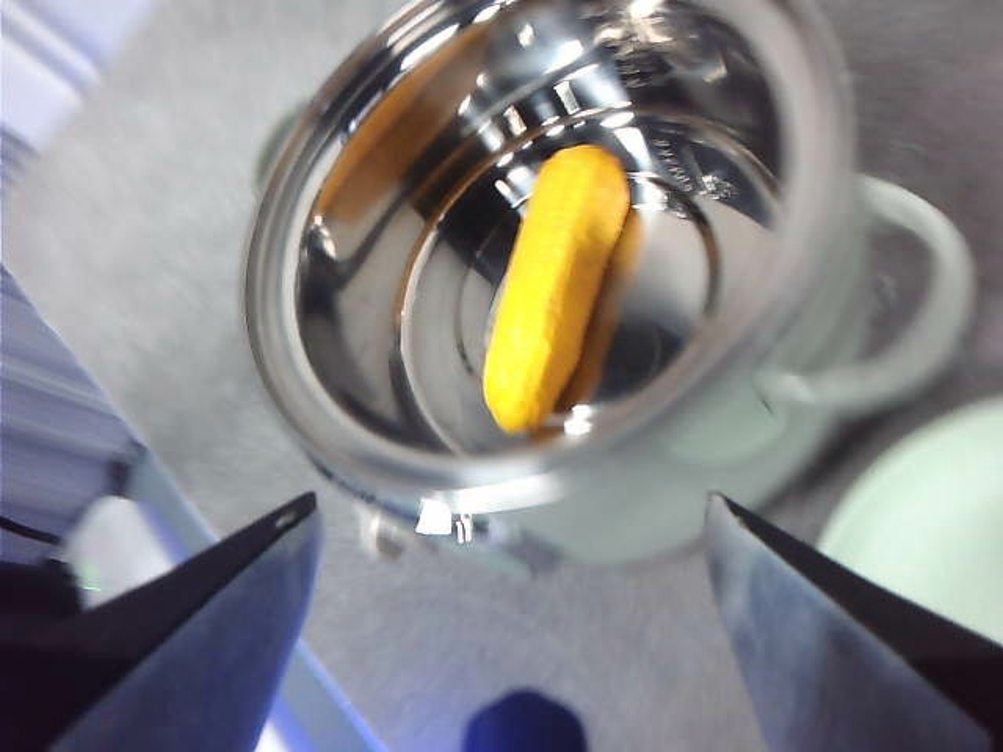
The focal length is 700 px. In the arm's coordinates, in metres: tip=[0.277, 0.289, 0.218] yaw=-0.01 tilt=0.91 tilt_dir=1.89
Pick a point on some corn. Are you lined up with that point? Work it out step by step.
Corn: at (580, 202)
Going straight down, the gripper lands at: (693, 639)
Error right in the image: about -0.015 m
Error up in the image: about 0.165 m
Image right, in the arm's axes = (cos(yaw), sin(yaw)) = (cos(-0.01), sin(-0.01)) = (1.000, -0.010)
Image up, in the arm's axes = (-sin(yaw), cos(yaw)) = (0.010, 1.000)
Move = error right * image right + error up * image up = -0.015 * (1.000, -0.010) + 0.165 * (0.010, 1.000) = (-0.013, 0.165) m
Target = tip + move = (0.277, 0.289) + (-0.013, 0.165) = (0.264, 0.454) m
Distance to move = sqrt((-0.013)^2 + 0.165^2) = 0.166 m
Lined up (within 0.02 m)? 0.166 >= 0.02, so no
